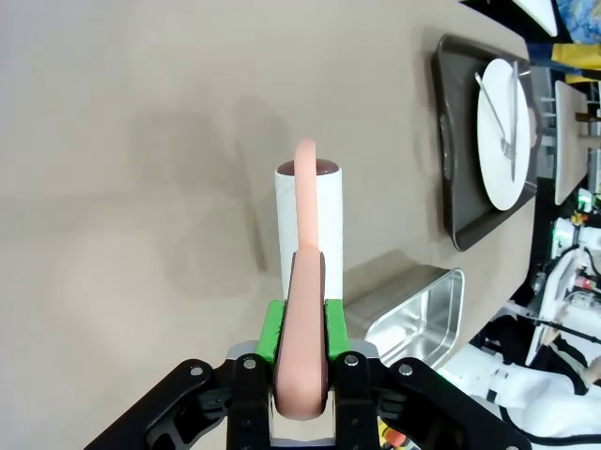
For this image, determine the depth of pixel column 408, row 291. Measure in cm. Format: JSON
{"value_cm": 34.2}
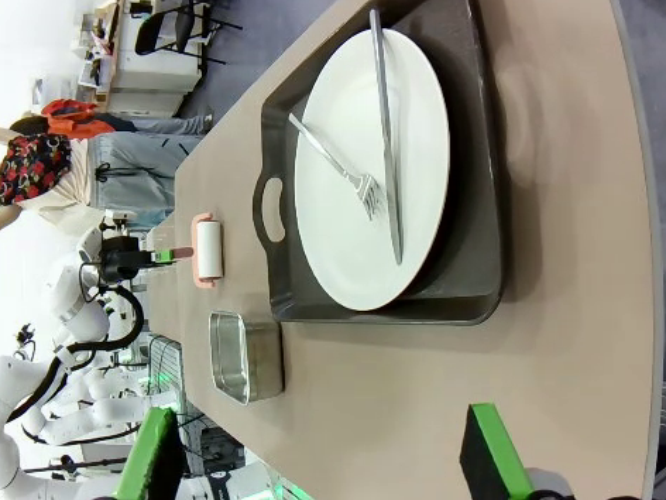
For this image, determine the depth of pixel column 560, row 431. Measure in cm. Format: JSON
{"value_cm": 29.6}
